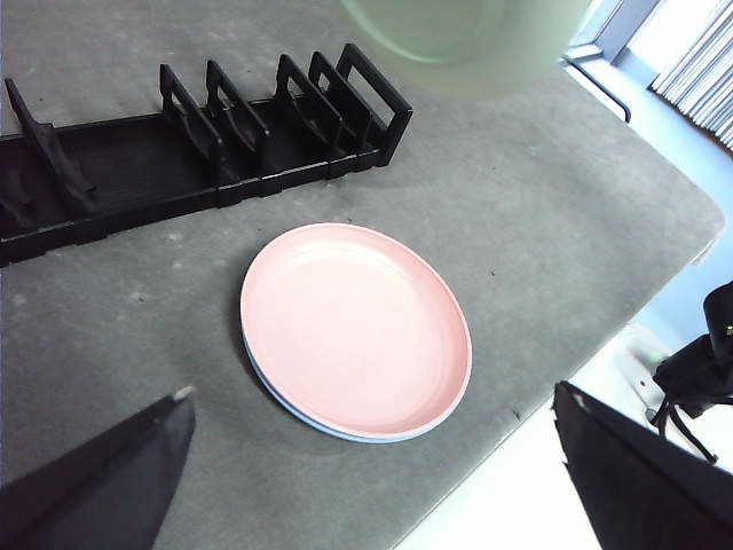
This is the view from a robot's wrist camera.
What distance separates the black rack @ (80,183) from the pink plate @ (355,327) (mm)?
about 261 millimetres
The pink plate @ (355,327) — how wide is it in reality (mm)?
about 199 millimetres
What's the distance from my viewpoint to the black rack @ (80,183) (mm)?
about 438 millimetres
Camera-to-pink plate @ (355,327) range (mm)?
about 456 millimetres
